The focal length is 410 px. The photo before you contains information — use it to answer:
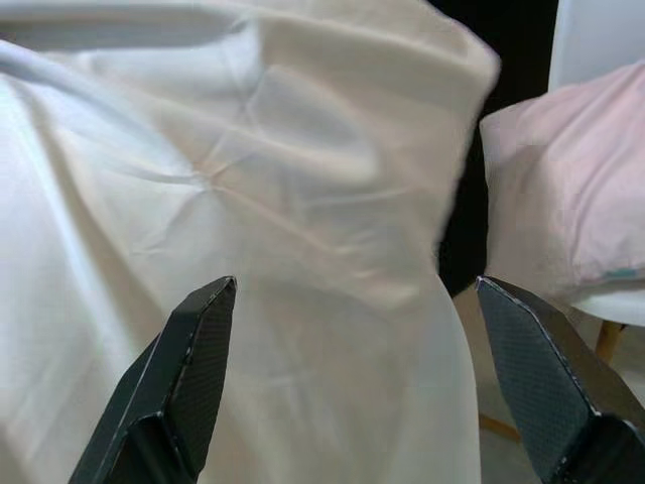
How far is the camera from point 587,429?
0.068 meters

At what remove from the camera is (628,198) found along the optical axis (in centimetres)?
46.0

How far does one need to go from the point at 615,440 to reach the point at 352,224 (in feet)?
0.483

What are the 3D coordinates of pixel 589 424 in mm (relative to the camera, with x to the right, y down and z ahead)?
(44, 31, 67)

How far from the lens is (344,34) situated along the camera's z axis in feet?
0.646

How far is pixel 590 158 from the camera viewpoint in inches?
20.14

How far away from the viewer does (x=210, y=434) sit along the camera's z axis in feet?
0.284

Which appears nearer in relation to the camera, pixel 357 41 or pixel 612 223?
pixel 357 41

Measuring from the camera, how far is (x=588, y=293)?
0.507 metres

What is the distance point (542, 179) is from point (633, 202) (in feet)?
0.367

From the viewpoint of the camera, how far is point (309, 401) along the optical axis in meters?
0.180

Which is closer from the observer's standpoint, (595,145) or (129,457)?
(129,457)

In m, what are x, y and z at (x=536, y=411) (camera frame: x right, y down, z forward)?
(0.043, 0.035, 0.082)

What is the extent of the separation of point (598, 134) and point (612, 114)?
1.29 inches

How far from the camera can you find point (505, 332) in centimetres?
9.6

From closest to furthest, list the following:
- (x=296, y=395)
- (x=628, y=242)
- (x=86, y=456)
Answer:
(x=86, y=456) < (x=296, y=395) < (x=628, y=242)

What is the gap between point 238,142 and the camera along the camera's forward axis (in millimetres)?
180

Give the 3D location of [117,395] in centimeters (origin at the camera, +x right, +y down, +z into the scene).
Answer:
(-3.6, 2.8, 7.1)

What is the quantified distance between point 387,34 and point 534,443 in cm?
19.5

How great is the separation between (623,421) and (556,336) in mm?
17

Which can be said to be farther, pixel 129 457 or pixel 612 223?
pixel 612 223

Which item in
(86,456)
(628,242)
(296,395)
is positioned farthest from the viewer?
(628,242)

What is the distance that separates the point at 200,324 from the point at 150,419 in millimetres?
21
